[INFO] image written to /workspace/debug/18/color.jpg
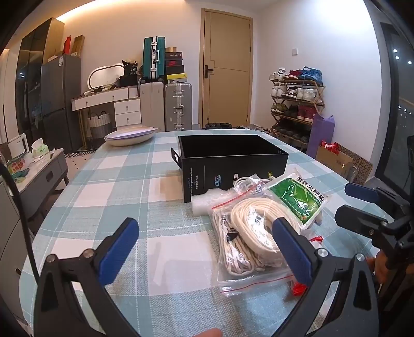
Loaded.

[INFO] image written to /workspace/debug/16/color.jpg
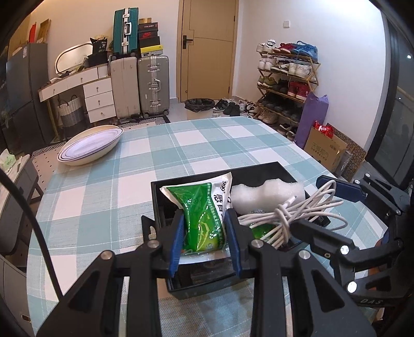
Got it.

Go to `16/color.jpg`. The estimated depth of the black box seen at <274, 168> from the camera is 21.5 cm.
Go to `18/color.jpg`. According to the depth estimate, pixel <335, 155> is 95.4 cm from the camera.
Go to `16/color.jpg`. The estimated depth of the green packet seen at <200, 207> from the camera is 12.1 cm.
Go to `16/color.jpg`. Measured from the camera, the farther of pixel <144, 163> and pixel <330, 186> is pixel <144, 163>.
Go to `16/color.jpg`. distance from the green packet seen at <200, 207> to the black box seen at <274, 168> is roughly 14.3 cm
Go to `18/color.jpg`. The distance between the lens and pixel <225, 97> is 241.8 cm.
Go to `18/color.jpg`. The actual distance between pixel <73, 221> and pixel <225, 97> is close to 265.7 cm.
